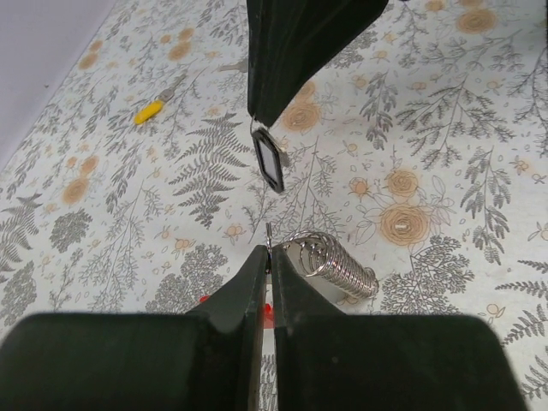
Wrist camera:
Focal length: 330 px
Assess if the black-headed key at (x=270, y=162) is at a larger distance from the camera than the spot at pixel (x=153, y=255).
No
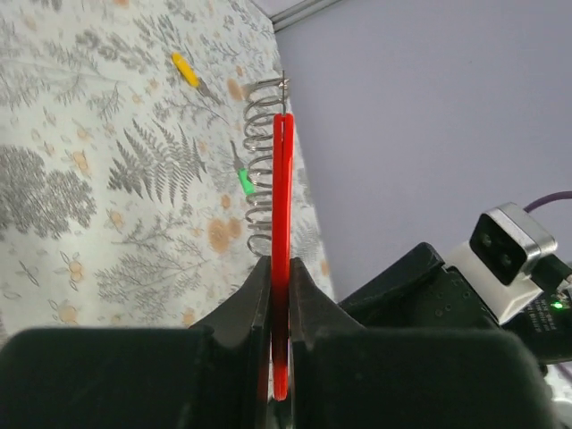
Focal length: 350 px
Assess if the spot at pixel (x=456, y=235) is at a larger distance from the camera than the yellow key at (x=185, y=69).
Yes
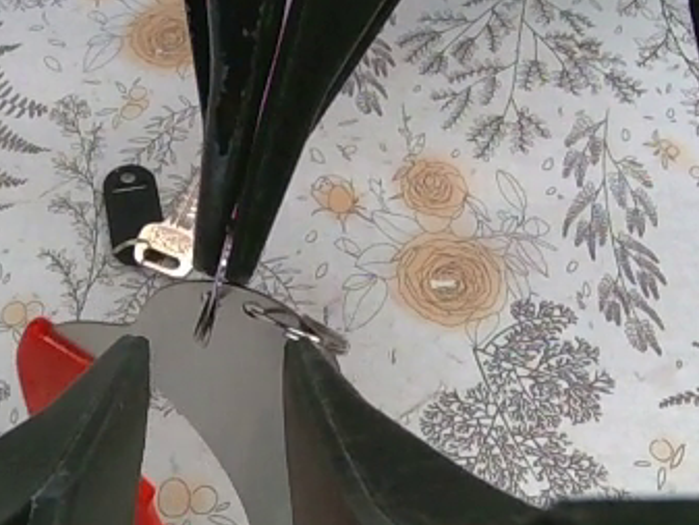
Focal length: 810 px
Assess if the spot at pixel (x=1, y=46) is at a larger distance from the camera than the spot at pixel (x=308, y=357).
Yes
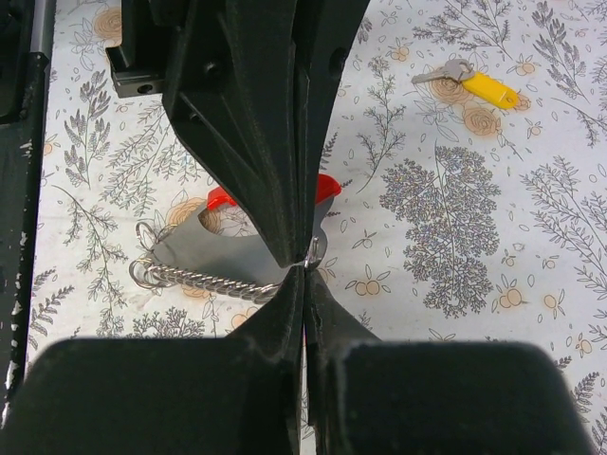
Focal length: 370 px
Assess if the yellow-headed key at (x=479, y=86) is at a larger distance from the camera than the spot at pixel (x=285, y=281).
Yes
